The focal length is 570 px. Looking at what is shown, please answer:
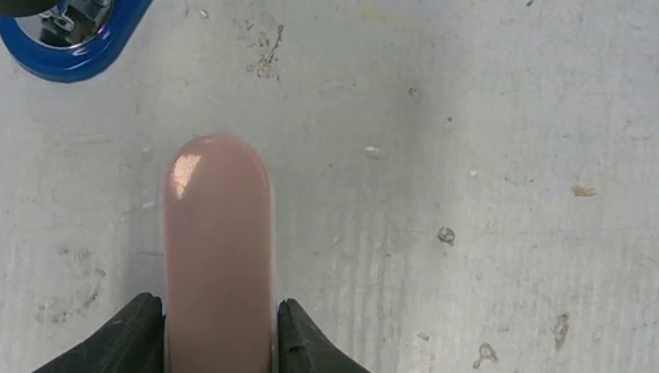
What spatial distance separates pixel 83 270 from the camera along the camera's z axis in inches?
6.11

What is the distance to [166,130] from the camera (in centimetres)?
16.3

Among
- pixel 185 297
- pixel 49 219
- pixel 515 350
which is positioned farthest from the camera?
pixel 515 350

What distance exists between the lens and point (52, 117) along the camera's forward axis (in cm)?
15.7

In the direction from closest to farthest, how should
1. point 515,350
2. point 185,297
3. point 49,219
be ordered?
point 185,297
point 49,219
point 515,350

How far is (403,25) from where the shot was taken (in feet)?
0.582

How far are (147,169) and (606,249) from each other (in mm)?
139

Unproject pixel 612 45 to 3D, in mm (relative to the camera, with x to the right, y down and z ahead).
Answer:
(83, -41, 187)

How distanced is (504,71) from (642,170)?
0.051 meters

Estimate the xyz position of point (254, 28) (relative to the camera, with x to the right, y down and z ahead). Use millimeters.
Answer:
(-23, -46, 170)

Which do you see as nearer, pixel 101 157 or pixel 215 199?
pixel 215 199

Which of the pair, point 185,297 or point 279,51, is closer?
point 185,297

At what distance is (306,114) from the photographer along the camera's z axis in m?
0.170

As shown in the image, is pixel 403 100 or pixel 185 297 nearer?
pixel 185 297

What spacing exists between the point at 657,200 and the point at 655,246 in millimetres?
14

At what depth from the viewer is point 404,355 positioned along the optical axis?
0.169 meters

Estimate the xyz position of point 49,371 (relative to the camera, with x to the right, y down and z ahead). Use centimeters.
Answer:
(-4.6, 3.0, 8.4)

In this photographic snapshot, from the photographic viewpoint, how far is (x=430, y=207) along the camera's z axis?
0.174 m

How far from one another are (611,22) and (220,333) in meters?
0.149

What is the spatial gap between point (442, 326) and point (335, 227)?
0.044 m

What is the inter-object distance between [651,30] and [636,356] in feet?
0.320

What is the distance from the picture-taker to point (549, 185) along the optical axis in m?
0.181

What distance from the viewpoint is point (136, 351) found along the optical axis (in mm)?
97
